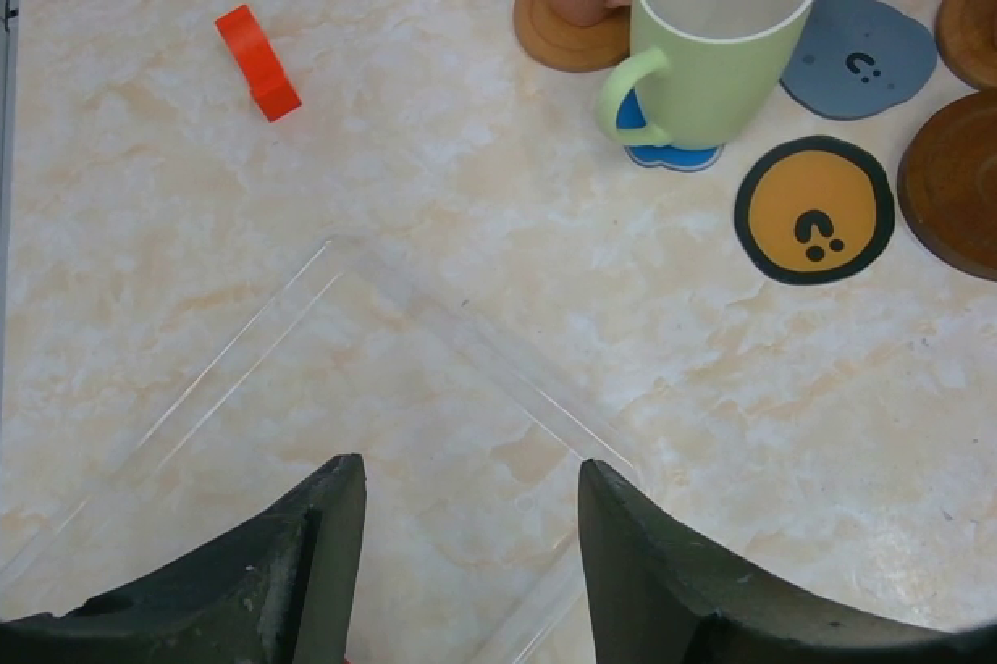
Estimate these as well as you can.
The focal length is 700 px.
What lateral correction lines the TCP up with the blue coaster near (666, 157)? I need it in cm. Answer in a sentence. The side offset from the fingertips to the blue coaster near (666, 157) works out to 12 cm right.
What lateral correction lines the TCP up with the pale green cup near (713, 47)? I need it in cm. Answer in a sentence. The side offset from the fingertips to the pale green cup near (713, 47) works out to 11 cm right.
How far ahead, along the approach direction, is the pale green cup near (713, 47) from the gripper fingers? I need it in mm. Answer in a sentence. In the gripper's forward direction, the gap from the tips to the pale green cup near (713, 47) measures 232 mm.
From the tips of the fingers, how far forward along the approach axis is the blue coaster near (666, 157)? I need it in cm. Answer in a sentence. Counting only the direction the gripper points, the blue coaster near (666, 157) is ahead of the jaw tips by 28 cm.
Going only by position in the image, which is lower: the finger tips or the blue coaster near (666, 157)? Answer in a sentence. In the image, the finger tips appear lower than the blue coaster near (666, 157).
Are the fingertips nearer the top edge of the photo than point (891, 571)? Yes.
